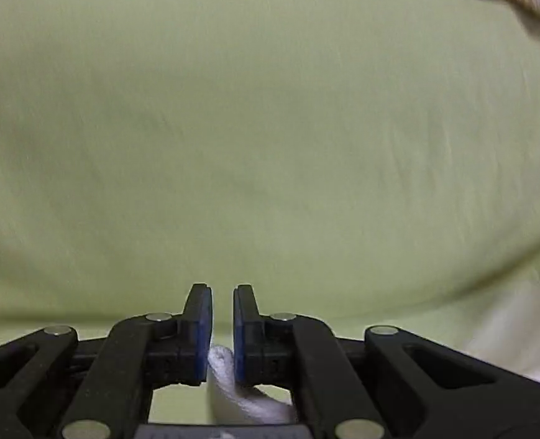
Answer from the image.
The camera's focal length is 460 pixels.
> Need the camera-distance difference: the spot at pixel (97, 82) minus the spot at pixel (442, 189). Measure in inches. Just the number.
-6.3
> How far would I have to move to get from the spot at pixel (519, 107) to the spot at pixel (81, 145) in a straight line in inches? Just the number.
24.1
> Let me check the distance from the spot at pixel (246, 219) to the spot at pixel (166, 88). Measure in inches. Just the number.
7.1
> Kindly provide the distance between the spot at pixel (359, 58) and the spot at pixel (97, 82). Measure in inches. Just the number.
12.2
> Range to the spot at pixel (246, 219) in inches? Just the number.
22.0
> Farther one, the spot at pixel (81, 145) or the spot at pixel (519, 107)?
spot at pixel (519, 107)
